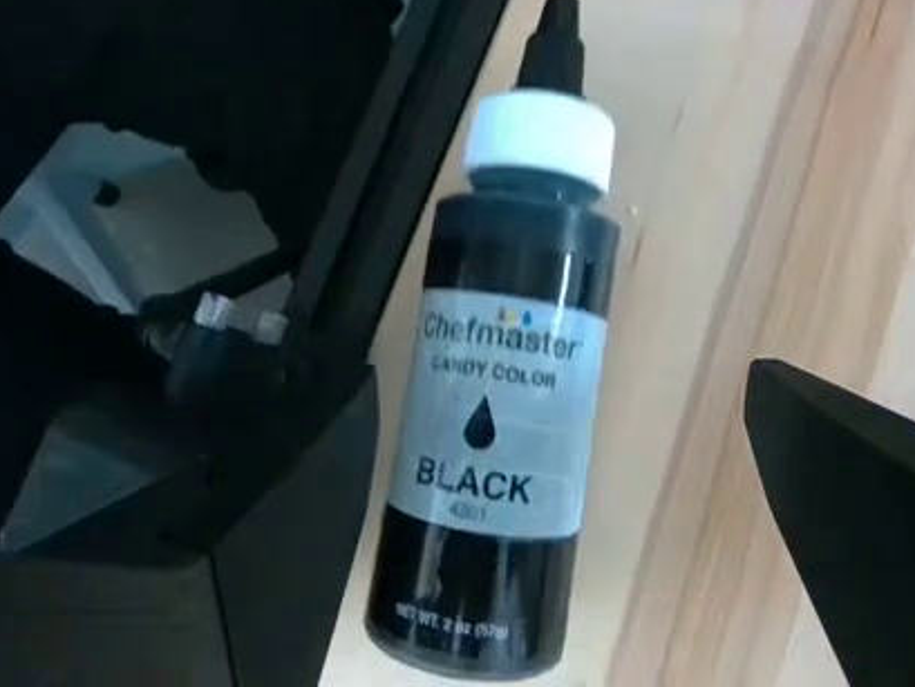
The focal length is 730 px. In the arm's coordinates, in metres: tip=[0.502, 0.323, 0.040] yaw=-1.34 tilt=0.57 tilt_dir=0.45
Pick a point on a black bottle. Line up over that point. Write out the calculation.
Black bottle: at (466, 612)
Where the gripper would land: (585, 404)
Error right in the image ≈ -0.019 m
Error up in the image ≈ -0.033 m
Image right, in the arm's axes = (cos(yaw), sin(yaw)) = (cos(-1.34), sin(-1.34)) = (0.229, -0.973)
Image up, in the arm's axes = (-sin(yaw), cos(yaw)) = (0.973, 0.229)
Move = error right × image right + error up × image up = -0.019 × (0.229, -0.973) + (-0.033) × (0.973, 0.229) = (-0.036, 0.011) m
Target = tip + move = (0.502, 0.323) + (-0.036, 0.011) = (0.466, 0.334) m
Length of the move = √((-0.036)² + 0.011²) = 0.038 m
Lined up before the move (within 0.02 m)? 0.038 ≥ 0.02, so no
